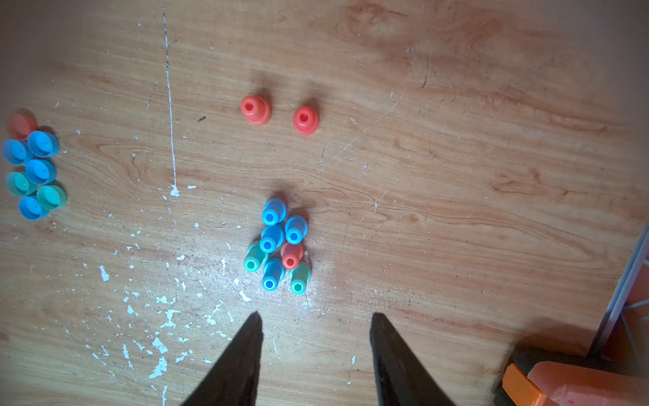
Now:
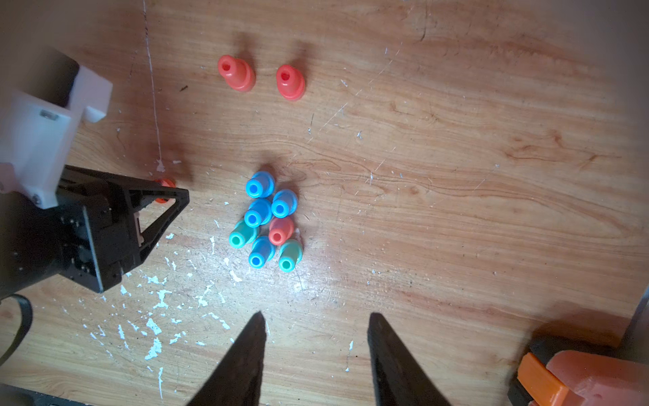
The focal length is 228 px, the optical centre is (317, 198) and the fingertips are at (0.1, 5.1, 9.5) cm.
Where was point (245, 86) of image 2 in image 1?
[262, 121]
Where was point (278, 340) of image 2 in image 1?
[284, 357]
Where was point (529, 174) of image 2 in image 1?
[513, 206]
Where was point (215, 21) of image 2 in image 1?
[235, 59]
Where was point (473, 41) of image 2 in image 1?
[466, 90]
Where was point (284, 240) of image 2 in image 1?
[296, 264]
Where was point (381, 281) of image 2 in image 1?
[382, 300]
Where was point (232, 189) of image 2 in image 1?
[244, 214]
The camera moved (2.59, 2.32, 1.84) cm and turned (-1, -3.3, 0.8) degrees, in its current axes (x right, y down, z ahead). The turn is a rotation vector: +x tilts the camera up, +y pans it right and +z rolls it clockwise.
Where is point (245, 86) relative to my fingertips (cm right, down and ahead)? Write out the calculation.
Match in image 1: (262, 121)
Lens distortion: small
With the camera's turn undone = (262, 121) rotated by (1, 3.3, -0.8) degrees = (274, 118)
Disparity in y = 118 - 86 = 32 px
Pixels from centre = 118 - 198 = -80 px
Depth = (focal length × move down - pixels from centre × move ahead) / disparity = (228 × 2.32 - (-80) × 1.84) / 32 = (528.96 - (-147.2)) / 32 = 676.16 / 32 = 21.1 cm
Right of the camera ≈ -6.7 cm
Down from the camera ≈ -9.6 cm
Offset = (right, down, depth) - fingertips = (-6.7, -9.6, 21.1) - (0.1, 5.1, 9.5) = (-6.8, -14.7, 11.6) cm
Between the fingers? no
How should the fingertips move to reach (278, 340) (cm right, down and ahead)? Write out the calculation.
Match in image 1: (284, 357)
Lens distortion: small
With the camera's turn undone = (284, 357) rotated by (1, 3.3, -0.8) degrees = (300, 351)
Disparity in x = 300 - 278 = 22 px
Pixels from centre = 300 - 317 = -17 px
Depth = (focal length × move right - pixels from centre × move ahead) / disparity = (228 × 2.59 - (-17) × 1.84) / 22 = (590.52 - (-31.28)) / 22 = 621.8 / 22 = 28.3 cm
Right of the camera ≈ -4.9 cm
Down from the camera ≈ 16.5 cm
Offset = (right, down, depth) - fingertips = (-4.9, 16.5, 28.3) - (0.1, 5.1, 9.5) = (-5.0, 11.4, 18.8) cm
Between the fingers? no
